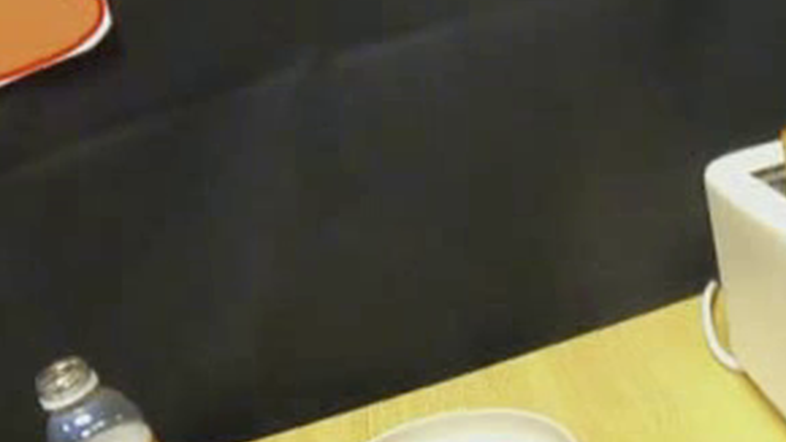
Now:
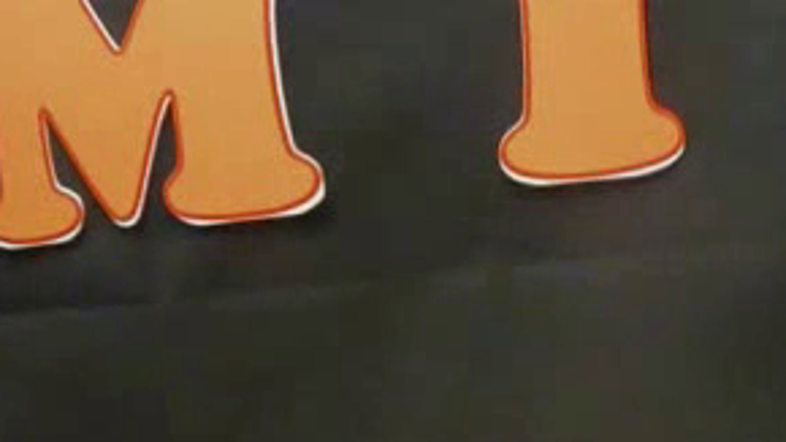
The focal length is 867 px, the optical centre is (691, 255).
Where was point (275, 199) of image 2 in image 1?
[61, 40]
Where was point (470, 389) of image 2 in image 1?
[304, 215]
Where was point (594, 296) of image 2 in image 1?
[421, 85]
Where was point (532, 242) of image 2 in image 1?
[347, 30]
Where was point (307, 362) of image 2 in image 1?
[126, 219]
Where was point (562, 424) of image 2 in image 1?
[415, 240]
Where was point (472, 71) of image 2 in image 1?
out of view
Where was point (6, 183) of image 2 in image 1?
out of view
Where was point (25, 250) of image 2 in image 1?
out of view
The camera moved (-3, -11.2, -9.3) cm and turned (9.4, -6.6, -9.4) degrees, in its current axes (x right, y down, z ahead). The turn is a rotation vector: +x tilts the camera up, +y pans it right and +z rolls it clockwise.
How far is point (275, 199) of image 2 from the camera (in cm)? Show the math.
Same point in image 1: (61, 40)
Lens distortion: too large to triangulate
Estimated depth ≈ 70.4 cm
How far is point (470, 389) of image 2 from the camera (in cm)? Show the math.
Same point in image 1: (304, 215)
Lens distortion: too large to triangulate
Estimated depth ≈ 78.5 cm
